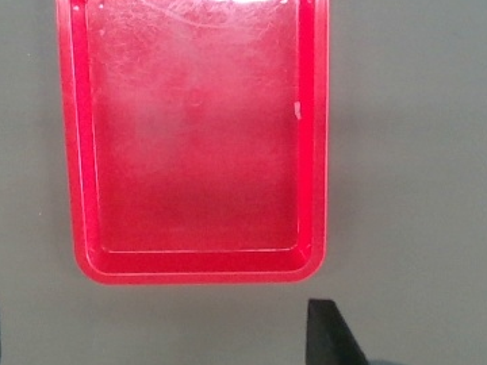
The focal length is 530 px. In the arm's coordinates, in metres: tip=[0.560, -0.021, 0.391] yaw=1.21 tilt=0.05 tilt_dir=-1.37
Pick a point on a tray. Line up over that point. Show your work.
Tray: at (198, 119)
Where the gripper would land: (196, 121)
Offset right in the image ~ 0.002 m
Offset up in the image ~ 0.002 m
Image right, in the arm's axes = (cos(yaw), sin(yaw)) = (cos(1.21), sin(1.21)) = (0.353, 0.936)
Image up, in the arm's axes = (-sin(yaw), cos(yaw)) = (-0.936, 0.353)
Move = offset right * image right + offset up * image up = 0.002 * (0.353, 0.936) + 0.002 * (-0.936, 0.353) = (-0.001, 0.003) m
Target = tip + move = (0.560, -0.021) + (-0.001, 0.003) = (0.559, -0.018) m
Length of the move = sqrt((-0.001)**2 + 0.003**2) = 0.003 m
Lined up before the move (within 0.02 m)? 0.003 < 0.02, so yes
